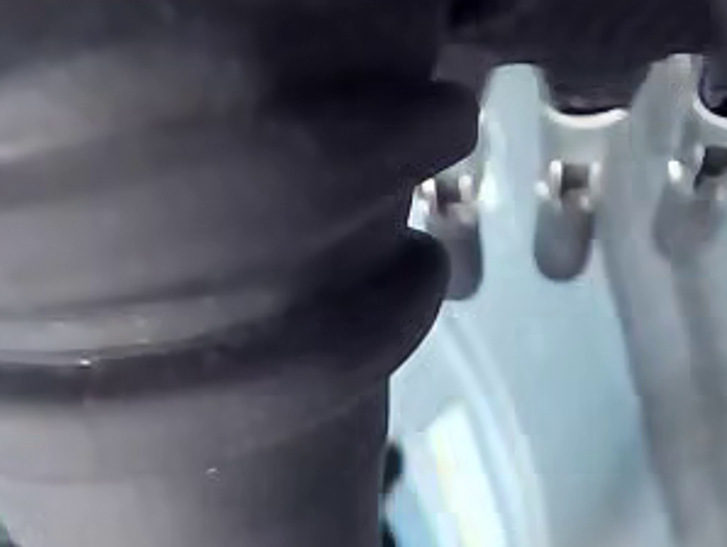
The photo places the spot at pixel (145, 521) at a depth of 66 mm.
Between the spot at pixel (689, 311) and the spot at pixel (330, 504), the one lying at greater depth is the spot at pixel (689, 311).
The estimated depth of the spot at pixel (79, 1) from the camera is 45 mm.
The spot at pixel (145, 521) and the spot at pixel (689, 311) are 617 mm apart.
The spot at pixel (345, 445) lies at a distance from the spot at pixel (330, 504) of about 6 mm.
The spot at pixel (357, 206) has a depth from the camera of 62 mm.
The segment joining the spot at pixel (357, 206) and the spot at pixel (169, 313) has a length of 17 mm.
